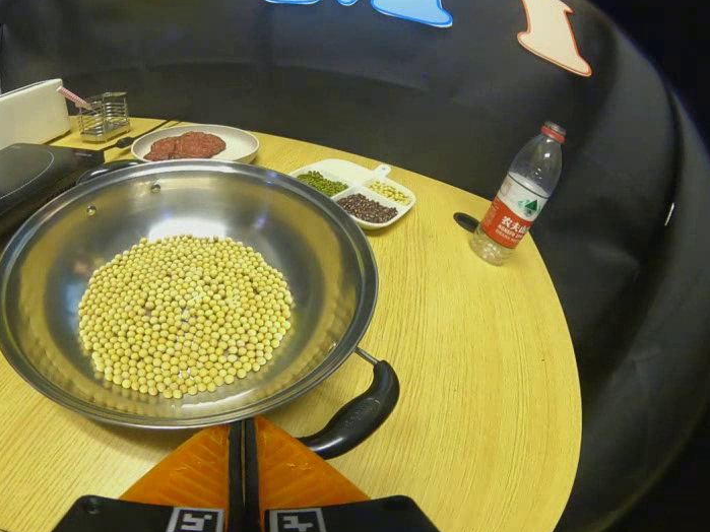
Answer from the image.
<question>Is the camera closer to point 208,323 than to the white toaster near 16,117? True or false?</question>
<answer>true</answer>
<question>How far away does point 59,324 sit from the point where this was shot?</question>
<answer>153 millimeters</answer>
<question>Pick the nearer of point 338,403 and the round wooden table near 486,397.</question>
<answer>point 338,403</answer>
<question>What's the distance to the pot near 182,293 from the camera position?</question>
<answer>224 millimeters</answer>
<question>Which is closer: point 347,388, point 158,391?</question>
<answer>point 158,391</answer>
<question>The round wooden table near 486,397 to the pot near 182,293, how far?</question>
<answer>275 millimeters</answer>
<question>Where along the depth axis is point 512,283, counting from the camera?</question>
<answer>406 millimeters</answer>
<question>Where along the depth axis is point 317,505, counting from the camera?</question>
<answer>73 millimeters</answer>
